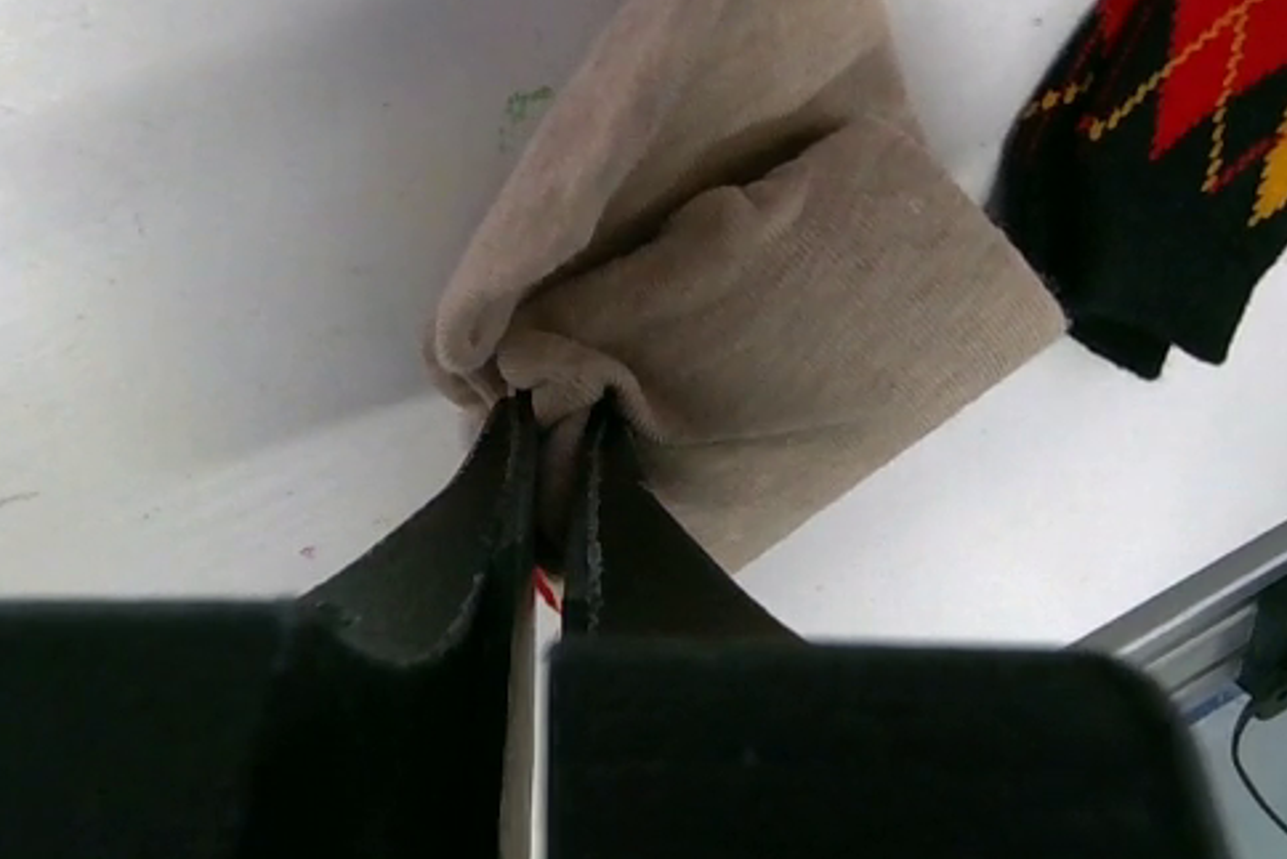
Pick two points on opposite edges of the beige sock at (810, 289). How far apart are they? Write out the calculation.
Real size ≈ 6.7 cm
Edges: (566, 88), (956, 410)
Size in the image = sqrt((956 - 566)^2 + (410 - 88)^2) = 506 px
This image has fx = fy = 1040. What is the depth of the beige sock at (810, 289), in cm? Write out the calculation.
Depth = focal length * real size / size in the image = 1040 * 6.7 / 506 = 13.8 cm
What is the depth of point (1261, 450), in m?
0.275
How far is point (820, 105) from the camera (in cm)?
14.7
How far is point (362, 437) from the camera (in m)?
0.157
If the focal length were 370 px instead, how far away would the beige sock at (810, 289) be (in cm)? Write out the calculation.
Depth = focal length * real size / size in the image = 370 * 6.7 / 506 = 4.9 cm
